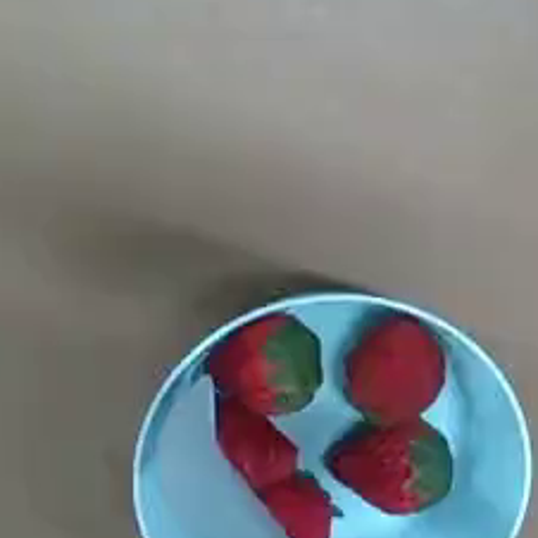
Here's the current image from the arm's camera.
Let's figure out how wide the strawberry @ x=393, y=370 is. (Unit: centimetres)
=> My estimate is 2.8 centimetres.
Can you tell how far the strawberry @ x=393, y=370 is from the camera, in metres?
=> Roughly 0.284 metres from the viewpoint.
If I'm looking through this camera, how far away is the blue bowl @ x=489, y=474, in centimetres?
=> That's 29.9 centimetres.
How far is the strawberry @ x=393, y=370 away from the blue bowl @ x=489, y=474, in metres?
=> 0.049 metres or so.
